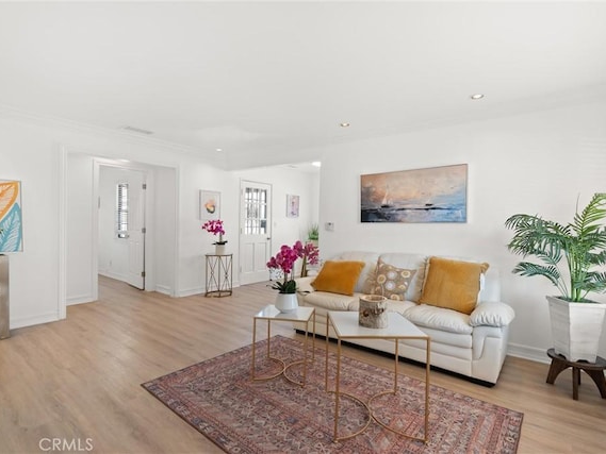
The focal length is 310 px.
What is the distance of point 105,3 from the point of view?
1.69 m

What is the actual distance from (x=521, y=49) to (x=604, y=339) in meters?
2.53

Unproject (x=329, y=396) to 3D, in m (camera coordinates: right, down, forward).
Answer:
(0.19, 1.24, 2.29)

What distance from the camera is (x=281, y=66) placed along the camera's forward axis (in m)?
2.35

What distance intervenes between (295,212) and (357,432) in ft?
18.7

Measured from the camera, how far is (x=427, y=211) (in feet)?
11.9

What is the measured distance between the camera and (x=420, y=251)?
370cm

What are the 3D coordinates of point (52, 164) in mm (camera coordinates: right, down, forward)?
(-3028, -760, 3764)

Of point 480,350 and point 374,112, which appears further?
point 374,112

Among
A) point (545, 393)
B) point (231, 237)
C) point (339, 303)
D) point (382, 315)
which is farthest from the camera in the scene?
point (231, 237)

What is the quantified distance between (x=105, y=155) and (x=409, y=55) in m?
3.95

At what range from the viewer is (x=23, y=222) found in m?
3.56

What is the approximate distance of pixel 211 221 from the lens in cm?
536

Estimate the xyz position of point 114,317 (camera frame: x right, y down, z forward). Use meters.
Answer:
(-2.43, 1.17, 4.03)

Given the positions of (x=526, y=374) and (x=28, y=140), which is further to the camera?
(x=28, y=140)

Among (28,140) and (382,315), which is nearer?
(382,315)

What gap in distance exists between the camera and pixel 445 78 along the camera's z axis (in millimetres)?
2522

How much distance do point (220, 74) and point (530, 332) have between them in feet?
12.0

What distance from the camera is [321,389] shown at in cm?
237

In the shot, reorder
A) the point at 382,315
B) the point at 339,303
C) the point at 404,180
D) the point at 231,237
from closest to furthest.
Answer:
1. the point at 382,315
2. the point at 339,303
3. the point at 404,180
4. the point at 231,237

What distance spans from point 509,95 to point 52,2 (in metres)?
3.40

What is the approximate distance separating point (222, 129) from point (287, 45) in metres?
2.19

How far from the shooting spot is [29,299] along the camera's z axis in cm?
362
